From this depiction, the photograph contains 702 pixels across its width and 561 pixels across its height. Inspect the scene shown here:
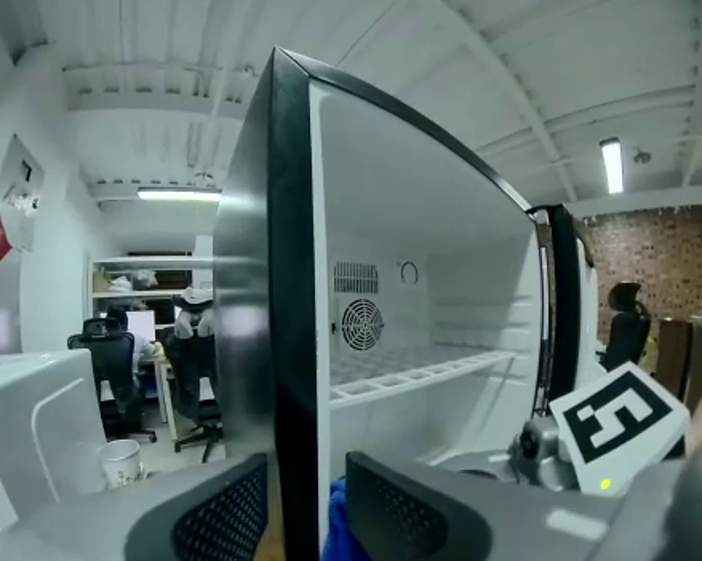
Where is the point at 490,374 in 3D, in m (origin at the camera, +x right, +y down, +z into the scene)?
(0.238, 0.146, 0.367)

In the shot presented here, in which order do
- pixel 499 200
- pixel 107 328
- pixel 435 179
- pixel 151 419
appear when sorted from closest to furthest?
1. pixel 435 179
2. pixel 499 200
3. pixel 107 328
4. pixel 151 419

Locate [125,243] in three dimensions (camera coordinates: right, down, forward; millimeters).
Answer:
(-3296, -737, 2727)

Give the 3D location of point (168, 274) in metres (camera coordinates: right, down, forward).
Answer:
(-2.652, -0.206, 2.978)

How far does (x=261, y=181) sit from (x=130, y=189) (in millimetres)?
3825

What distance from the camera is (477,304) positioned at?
15.95 inches

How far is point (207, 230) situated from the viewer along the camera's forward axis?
3.333 m

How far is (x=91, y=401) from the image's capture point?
8.91 inches

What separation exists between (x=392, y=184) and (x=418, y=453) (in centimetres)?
46.4

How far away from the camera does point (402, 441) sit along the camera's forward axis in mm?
411

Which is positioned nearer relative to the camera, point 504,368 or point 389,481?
point 389,481

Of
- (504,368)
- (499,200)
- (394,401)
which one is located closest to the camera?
(499,200)

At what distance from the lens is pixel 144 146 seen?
191.7cm

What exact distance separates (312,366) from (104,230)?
4398mm

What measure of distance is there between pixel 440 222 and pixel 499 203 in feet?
0.272

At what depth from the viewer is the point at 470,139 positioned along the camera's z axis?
2.477 m

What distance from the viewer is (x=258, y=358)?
10.7cm

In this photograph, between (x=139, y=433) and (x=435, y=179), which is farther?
(x=139, y=433)

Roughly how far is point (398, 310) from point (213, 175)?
3.281m

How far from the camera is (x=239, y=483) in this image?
0.057m

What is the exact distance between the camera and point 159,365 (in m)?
1.714

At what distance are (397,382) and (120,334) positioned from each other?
2.100 m

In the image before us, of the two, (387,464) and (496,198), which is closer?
(387,464)
